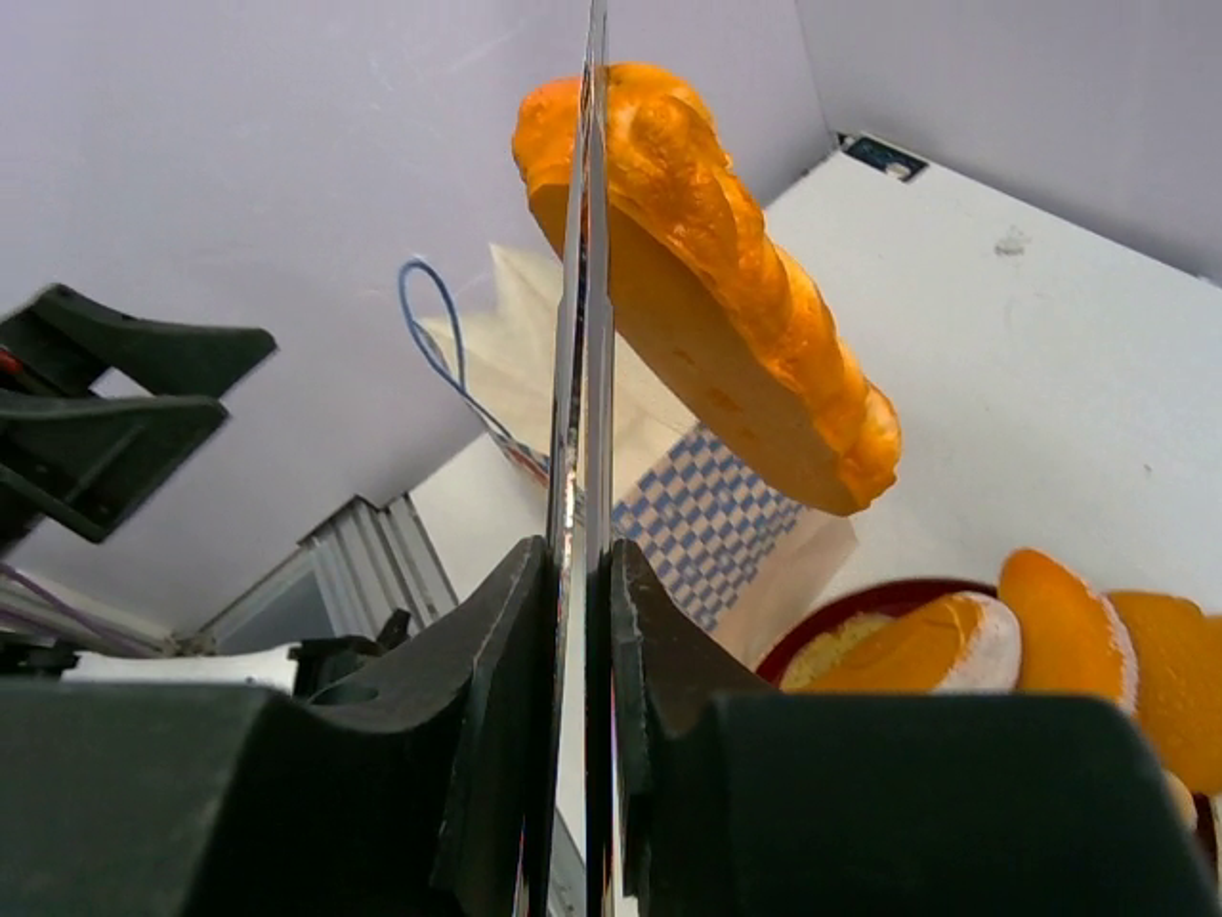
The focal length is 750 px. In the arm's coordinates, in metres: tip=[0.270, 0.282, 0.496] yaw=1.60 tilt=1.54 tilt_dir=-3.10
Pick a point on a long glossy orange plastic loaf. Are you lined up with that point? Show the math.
Long glossy orange plastic loaf: at (718, 310)
Spot straight below the gripper: (887, 887)
Offset right in the image ≈ 0.027 m (measured parallel to the ground, though from here the point appears left of the landing spot)
Offset up in the image ≈ 0.092 m
Image right, in the arm's axes = (cos(yaw), sin(yaw)) = (cos(1.60), sin(1.60)) = (-0.029, 1.000)
Image up, in the arm's axes = (-sin(yaw), cos(yaw)) = (-1.000, -0.029)
Move = offset right × image right + offset up × image up = 0.027 × (-0.029, 1.000) + 0.092 × (-1.000, -0.029) = (-0.093, 0.024) m
Target = tip + move = (0.270, 0.282) + (-0.093, 0.024) = (0.177, 0.306) m
Distance to move = √((-0.093)² + 0.024²) = 0.096 m
Lined up (within 0.02 m)? 0.096 ≥ 0.02, so no
